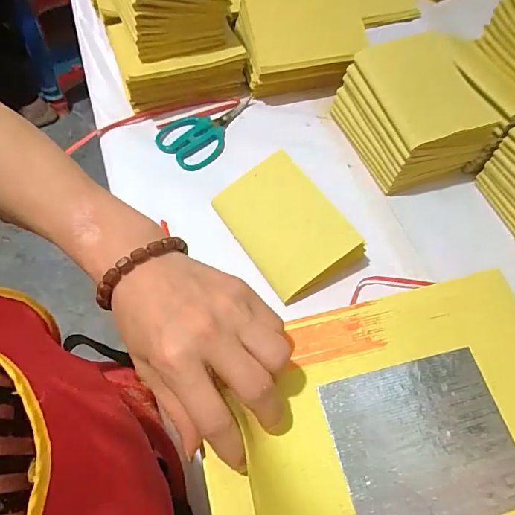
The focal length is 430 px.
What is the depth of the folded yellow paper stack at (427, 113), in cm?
54.5
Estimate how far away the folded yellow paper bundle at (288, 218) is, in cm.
49.4
